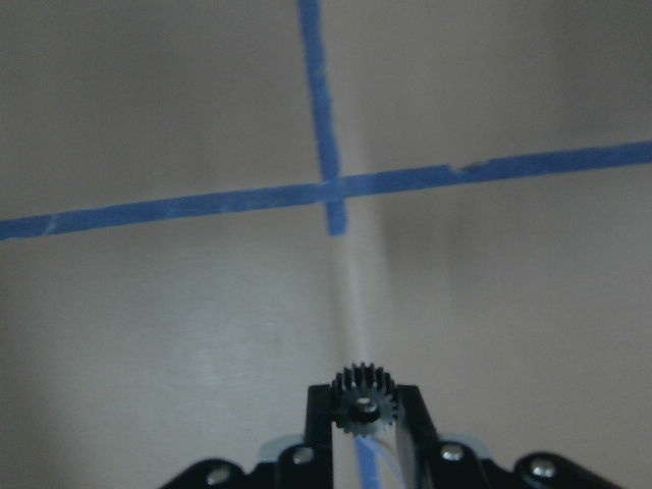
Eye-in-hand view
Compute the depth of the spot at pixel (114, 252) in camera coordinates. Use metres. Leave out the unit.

0.234

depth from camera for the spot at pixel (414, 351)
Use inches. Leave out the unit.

9.3

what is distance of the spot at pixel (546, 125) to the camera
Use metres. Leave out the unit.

0.211

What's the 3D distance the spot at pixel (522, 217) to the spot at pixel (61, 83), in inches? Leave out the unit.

8.8

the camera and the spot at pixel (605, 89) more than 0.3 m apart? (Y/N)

N.

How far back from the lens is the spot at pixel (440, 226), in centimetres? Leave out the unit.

22.3

